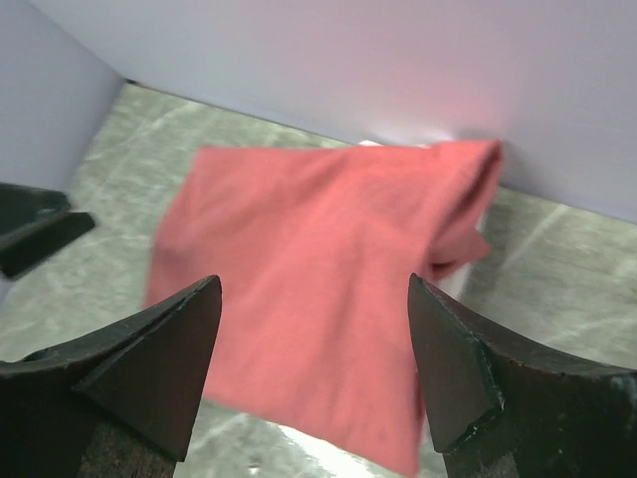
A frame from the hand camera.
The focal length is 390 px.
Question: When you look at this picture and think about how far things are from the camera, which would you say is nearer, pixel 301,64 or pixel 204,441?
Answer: pixel 301,64

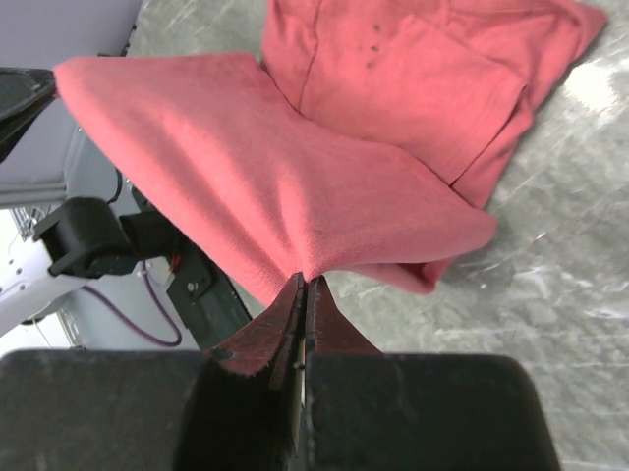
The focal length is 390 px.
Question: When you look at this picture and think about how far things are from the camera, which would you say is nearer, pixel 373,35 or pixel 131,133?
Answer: pixel 131,133

